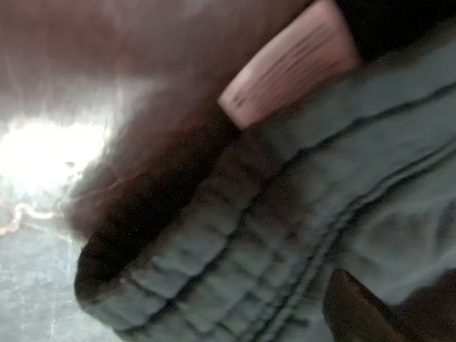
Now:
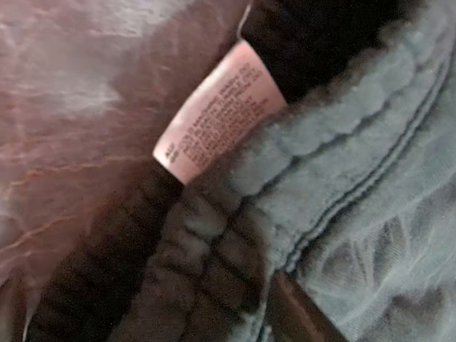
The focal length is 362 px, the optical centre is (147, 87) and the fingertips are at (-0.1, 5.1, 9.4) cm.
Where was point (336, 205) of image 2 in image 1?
[397, 175]
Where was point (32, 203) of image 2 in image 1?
[125, 157]
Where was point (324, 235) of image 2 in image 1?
[379, 201]
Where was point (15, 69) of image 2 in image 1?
[120, 44]
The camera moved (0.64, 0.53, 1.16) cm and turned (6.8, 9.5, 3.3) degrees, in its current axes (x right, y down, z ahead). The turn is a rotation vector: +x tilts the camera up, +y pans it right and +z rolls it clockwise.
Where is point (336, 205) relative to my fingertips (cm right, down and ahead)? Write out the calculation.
In image 1: (397, 175)
Lens distortion: small
Corrected for the turn = (397, 175) rotated by (-6.8, -9.5, -3.3) degrees = (328, 199)
Parallax in x = 328 - 336 = -8 px, too small to triangulate
Estimated depth ≈ 10.6 cm
Right of the camera ≈ 5.6 cm
Down from the camera ≈ 3.3 cm
Offset = (right, down, depth) - fingertips = (5.6, 3.3, 10.6) - (-0.1, 5.1, 9.4) = (5.7, -1.8, 1.2) cm
Between the fingers? no
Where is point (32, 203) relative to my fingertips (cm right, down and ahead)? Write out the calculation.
In image 1: (125, 157)
Lens distortion: small
Corrected for the turn = (125, 157) rotated by (-6.8, -9.5, -3.3) degrees = (67, 208)
Parallax in x = 67 - 32 = 35 px
Pixels from centre = 67 - 147 = -80 px
Depth = (focal length · move right - pixels from centre · move ahead) / parallax = (362 · 0.64 - (-80) · 1.16) / 35 = (231.68 - (-92.8)) / 35 = 324.48 / 35 = 9.3 cm
Right of the camera ≈ -3.0 cm
Down from the camera ≈ 2.8 cm
Offset = (right, down, depth) - fingertips = (-3.0, 2.8, 9.3) - (-0.1, 5.1, 9.4) = (-2.9, -2.3, -0.1) cm
Between the fingers? no
